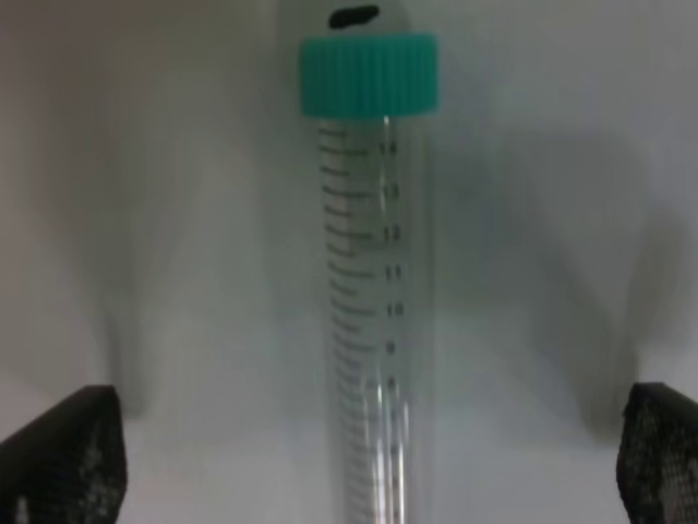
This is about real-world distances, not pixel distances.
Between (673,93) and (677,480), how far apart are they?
0.213 ft

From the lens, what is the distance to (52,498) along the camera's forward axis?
9.3 cm

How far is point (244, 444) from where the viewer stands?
0.457ft

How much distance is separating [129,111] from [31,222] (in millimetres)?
29

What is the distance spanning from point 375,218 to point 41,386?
0.255ft

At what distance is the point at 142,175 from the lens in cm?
12.4

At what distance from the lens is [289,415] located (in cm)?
13.7

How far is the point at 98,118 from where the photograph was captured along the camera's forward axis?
12.1cm

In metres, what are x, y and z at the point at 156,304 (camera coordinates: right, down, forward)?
(-0.038, 0.007, 0.131)

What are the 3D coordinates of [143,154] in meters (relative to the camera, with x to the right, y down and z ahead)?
(-0.038, -0.021, 0.123)

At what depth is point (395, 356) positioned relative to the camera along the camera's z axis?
13.1 cm

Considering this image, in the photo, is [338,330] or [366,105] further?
[338,330]

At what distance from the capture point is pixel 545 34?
11.4 centimetres

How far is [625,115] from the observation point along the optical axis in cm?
11.7

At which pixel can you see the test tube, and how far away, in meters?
[371, 307], 0.128 meters

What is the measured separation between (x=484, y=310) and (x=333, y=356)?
3.1cm
